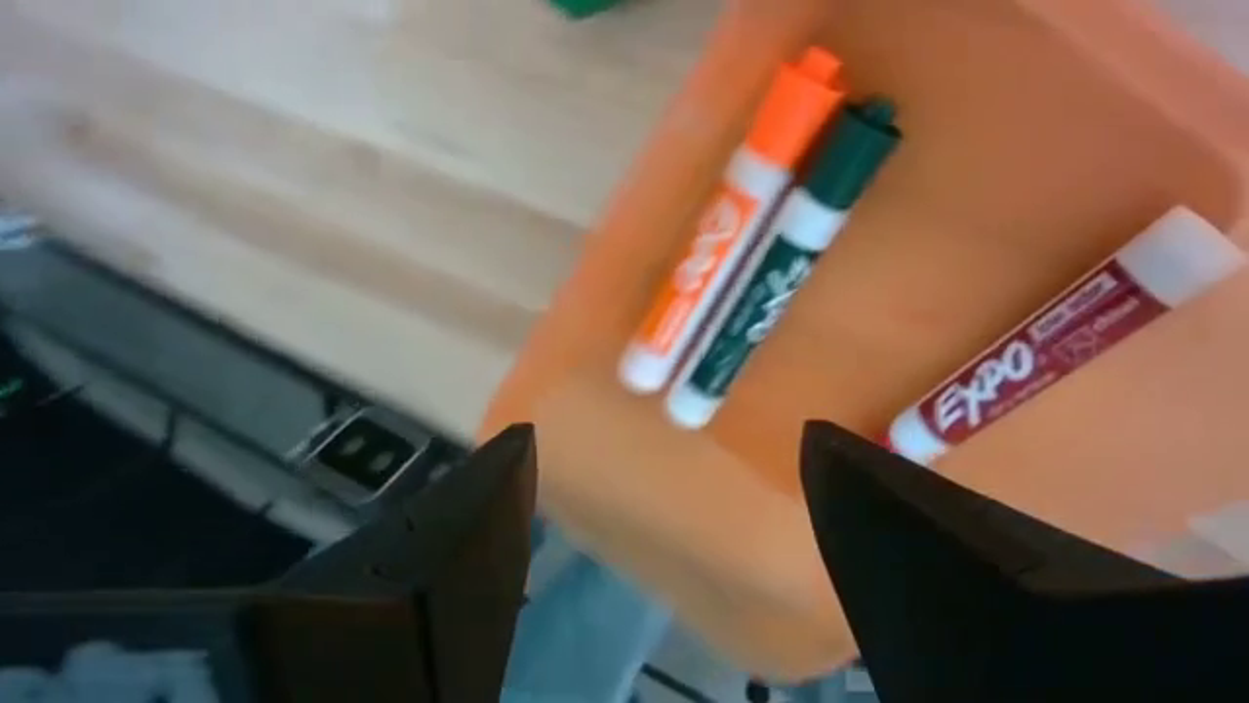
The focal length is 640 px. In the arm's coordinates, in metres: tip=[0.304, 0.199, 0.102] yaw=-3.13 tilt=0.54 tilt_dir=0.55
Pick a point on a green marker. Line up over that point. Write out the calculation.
Green marker: pixel (812, 215)
Spot straight below the gripper: (807, 248)
Offset right in the image: about 0.000 m
Offset up in the image: about 0.009 m
Image right, in the arm's axes = (cos(yaw), sin(yaw)) = (cos(-3.13), sin(-3.13)) = (-1.000, -0.012)
Image up, in the arm's axes = (-sin(yaw), cos(yaw)) = (0.012, -1.000)
Move = offset right * image right + offset up * image up = 0.000 * (-1.000, -0.012) + 0.009 * (0.012, -1.000) = (0.000, -0.009) m
Goal = tip + move = (0.304, 0.199) + (0.000, -0.009) = (0.304, 0.190) m
Distance to move = sqrt(0.000^2 + (-0.009)^2) = 0.009 m
Lined up before moving (within 0.02 m)? 0.009 < 0.02, so yes
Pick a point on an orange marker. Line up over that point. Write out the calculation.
Orange marker: pixel (805, 94)
Spot straight below the gripper: (807, 248)
Offset right in the image: about -0.009 m
Offset up in the image: about 0.038 m
Image right, in the arm's axes = (cos(yaw), sin(yaw)) = (cos(-3.13), sin(-3.13)) = (-1.000, -0.012)
Image up, in the arm's axes = (-sin(yaw), cos(yaw)) = (0.012, -1.000)
Move = offset right * image right + offset up * image up = -0.009 * (-1.000, -0.012) + 0.038 * (0.012, -1.000) = (0.009, -0.038) m
Goal = tip + move = (0.304, 0.199) + (0.009, -0.038) = (0.313, 0.161) m
Distance to move = sqrt(0.009^2 + (-0.038)^2) = 0.039 m
Lined up before moving (within 0.02 m)? 0.039 >= 0.02, so no
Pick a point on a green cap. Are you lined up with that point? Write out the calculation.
Green cap: pixel (865, 137)
Spot straight below the gripper: (807, 248)
Offset right in the image: about 0.008 m
Offset up in the image: about 0.030 m
Image right, in the arm's axes = (cos(yaw), sin(yaw)) = (cos(-3.13), sin(-3.13)) = (-1.000, -0.012)
Image up, in the arm's axes = (-sin(yaw), cos(yaw)) = (0.012, -1.000)
Move = offset right * image right + offset up * image up = 0.008 * (-1.000, -0.012) + 0.030 * (0.012, -1.000) = (-0.008, -0.030) m
Goal = tip + move = (0.304, 0.199) + (-0.008, -0.030) = (0.296, 0.169) m
Distance to move = sqrt((-0.008)^2 + (-0.030)^2) = 0.031 m
Lined up (within 0.02 m)? 0.031 >= 0.02, so no
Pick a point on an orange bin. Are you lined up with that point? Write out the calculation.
Orange bin: pixel (1074, 114)
Spot straight below the gripper: (807, 248)
Offset right in the image: about 0.051 m
Offset up in the image: about 0.038 m
Image right, in the arm's axes = (cos(yaw), sin(yaw)) = (cos(-3.13), sin(-3.13)) = (-1.000, -0.012)
Image up, in the arm's axes = (-sin(yaw), cos(yaw)) = (0.012, -1.000)
Move = offset right * image right + offset up * image up = 0.051 * (-1.000, -0.012) + 0.038 * (0.012, -1.000) = (-0.051, -0.039) m
Goal = tip + move = (0.304, 0.199) + (-0.051, -0.039) = (0.253, 0.160) m
Distance to move = sqrt((-0.051)^2 + (-0.039)^2) = 0.064 m
Lined up (within 0.02 m)? 0.064 >= 0.02, so no
